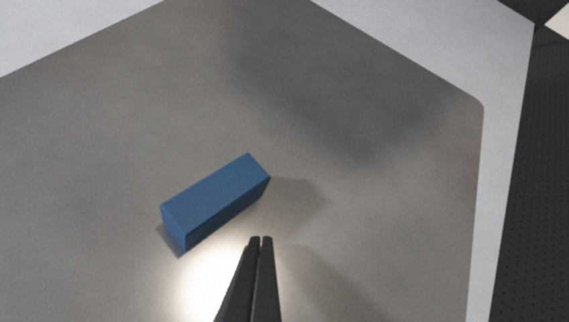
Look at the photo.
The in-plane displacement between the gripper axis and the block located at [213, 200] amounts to 2.1 cm to the left and 2.4 cm up.
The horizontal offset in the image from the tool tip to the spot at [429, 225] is 10.6 cm to the right.
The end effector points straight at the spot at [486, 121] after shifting 20.4 cm to the right and 2.3 cm up.
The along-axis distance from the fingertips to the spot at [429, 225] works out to 4.1 cm.
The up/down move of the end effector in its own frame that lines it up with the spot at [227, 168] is 3.3 cm up.
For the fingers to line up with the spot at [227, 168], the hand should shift 1.6 cm to the left.
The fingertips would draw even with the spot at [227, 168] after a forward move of 1.2 cm.
